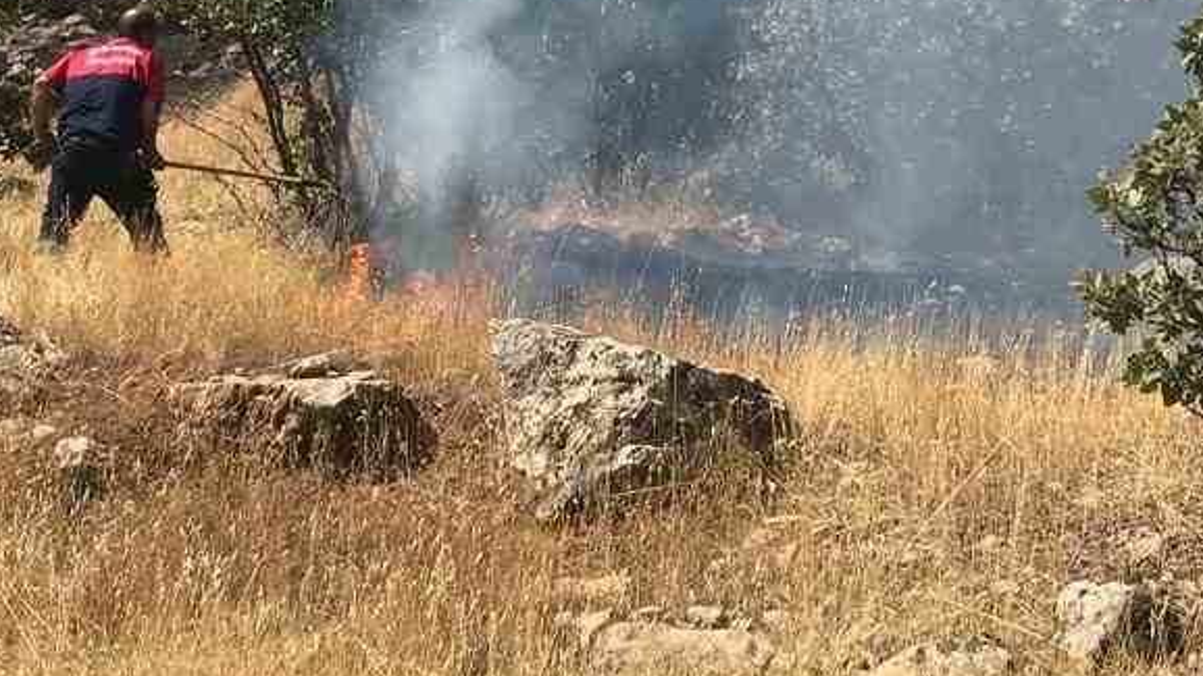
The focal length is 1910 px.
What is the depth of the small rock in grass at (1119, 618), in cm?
537.5
